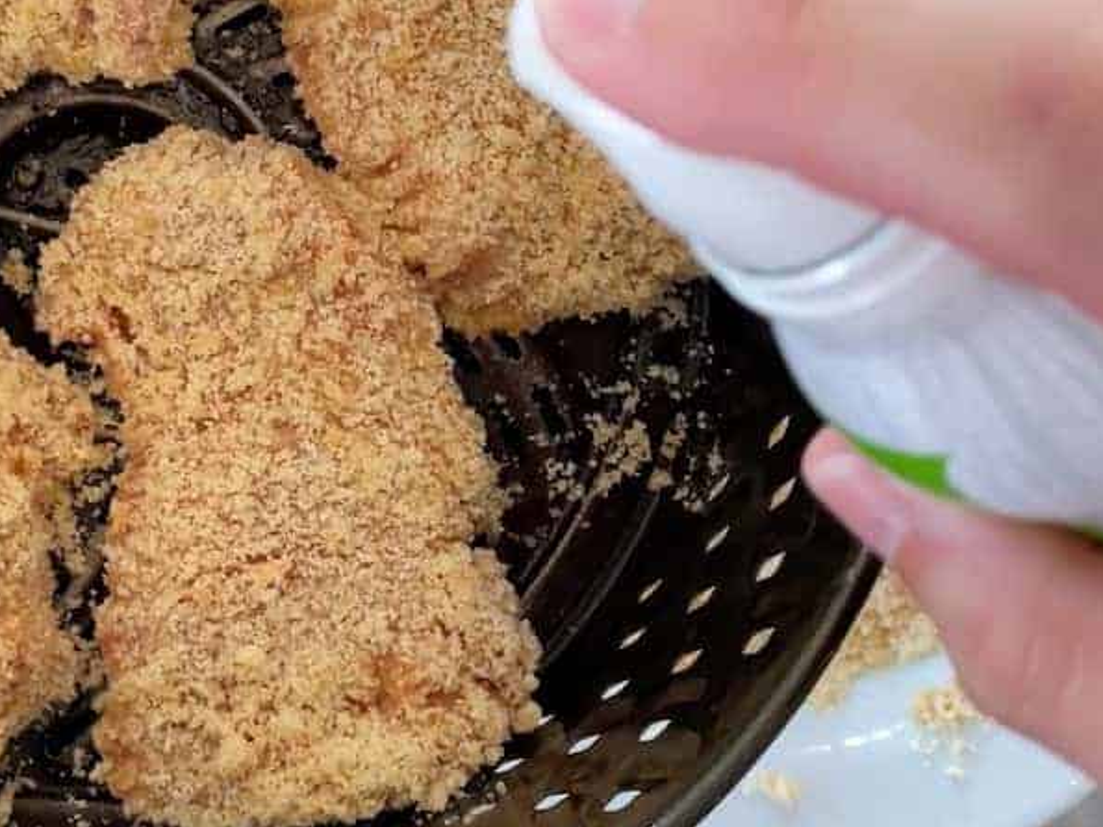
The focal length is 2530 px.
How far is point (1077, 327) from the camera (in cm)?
25.3
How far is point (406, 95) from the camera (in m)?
0.45
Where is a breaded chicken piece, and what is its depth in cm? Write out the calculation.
Pixel: (278, 497)
Edge pixels: (193, 130), (353, 818)
Apparent size = √((353 - 193)² + (818 - 130)²) = 706 px
Physical size ≈ 12.4 cm
Distance = focal length × physical size / apparent size = 2530 × 12.4 / 706 = 44.4 cm
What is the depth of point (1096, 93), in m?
0.24
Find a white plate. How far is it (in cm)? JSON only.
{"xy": [875, 798], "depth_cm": 48.4}
